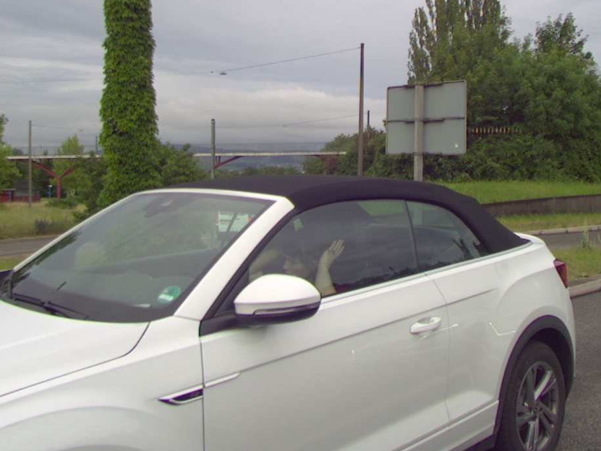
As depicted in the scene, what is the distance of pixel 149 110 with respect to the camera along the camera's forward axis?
1426 centimetres

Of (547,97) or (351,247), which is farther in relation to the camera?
(547,97)

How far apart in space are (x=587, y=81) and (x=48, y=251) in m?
35.1

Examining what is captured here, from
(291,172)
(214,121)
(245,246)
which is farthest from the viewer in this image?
(214,121)

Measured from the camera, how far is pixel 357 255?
4.10 meters

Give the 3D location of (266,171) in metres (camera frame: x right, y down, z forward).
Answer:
(-0.18, -0.28, 3.44)

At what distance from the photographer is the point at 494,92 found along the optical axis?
33.2 meters

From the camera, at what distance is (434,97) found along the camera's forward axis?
547 inches

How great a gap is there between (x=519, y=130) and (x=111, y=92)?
25.0 m

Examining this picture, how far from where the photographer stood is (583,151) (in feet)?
107

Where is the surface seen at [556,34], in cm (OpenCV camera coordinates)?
(1473, -1058, 3675)

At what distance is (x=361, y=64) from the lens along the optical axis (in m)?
42.1

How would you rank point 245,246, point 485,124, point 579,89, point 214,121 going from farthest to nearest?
1. point 485,124
2. point 579,89
3. point 214,121
4. point 245,246

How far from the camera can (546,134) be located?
1312 inches

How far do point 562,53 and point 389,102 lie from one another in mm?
24812

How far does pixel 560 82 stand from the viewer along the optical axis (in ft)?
106

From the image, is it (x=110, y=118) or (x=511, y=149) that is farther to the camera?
(x=511, y=149)

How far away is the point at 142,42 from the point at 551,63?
81.8 ft

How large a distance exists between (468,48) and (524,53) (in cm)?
349

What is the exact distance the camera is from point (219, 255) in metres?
3.81

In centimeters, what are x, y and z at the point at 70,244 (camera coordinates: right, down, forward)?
(-115, 9, 325)

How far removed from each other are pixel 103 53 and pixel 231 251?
1144 cm

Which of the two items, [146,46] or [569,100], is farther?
[569,100]
